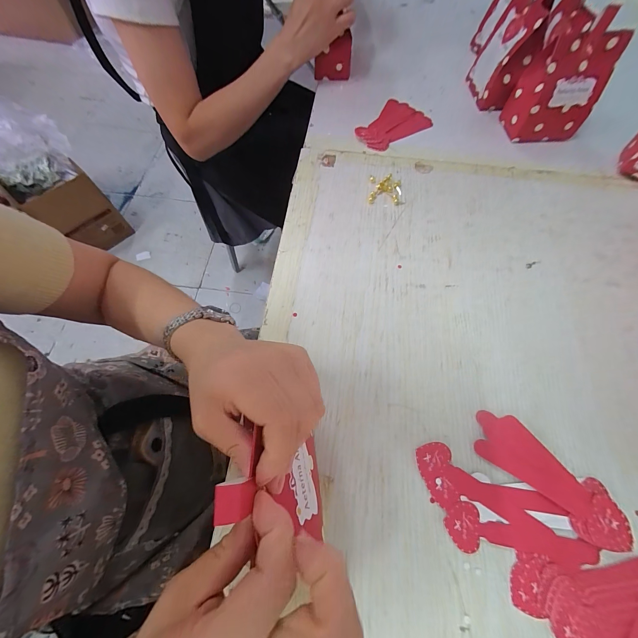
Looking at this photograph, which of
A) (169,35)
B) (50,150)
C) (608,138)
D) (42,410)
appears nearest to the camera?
(42,410)

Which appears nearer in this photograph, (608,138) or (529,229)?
(529,229)

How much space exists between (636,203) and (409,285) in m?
0.35

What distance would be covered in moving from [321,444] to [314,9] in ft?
1.87

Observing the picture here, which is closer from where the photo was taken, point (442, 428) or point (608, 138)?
point (442, 428)

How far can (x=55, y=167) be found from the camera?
1.03 metres

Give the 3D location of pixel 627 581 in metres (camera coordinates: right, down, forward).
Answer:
(0.243, 0.207, 0.224)

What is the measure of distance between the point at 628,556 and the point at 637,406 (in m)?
0.14

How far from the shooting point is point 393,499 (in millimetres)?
248

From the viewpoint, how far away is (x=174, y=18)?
0.42m

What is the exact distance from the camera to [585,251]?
355 mm

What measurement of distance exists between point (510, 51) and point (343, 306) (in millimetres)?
449

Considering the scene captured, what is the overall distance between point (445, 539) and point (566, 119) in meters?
0.56

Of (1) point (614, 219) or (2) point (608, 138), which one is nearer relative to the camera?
(1) point (614, 219)

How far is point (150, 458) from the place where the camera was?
1.050ft

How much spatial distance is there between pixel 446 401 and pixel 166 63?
60.1 centimetres

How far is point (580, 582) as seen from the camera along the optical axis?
0.22 m

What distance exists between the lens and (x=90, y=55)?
5.613ft

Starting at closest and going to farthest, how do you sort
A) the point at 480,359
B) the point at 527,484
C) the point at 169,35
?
1. the point at 527,484
2. the point at 480,359
3. the point at 169,35

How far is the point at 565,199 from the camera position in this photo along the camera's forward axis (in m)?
0.39

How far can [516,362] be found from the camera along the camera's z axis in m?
0.30

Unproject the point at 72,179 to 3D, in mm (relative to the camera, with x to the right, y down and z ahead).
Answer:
(-909, -516, 1049)

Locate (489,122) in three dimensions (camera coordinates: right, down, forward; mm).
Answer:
(285, -329, 474)
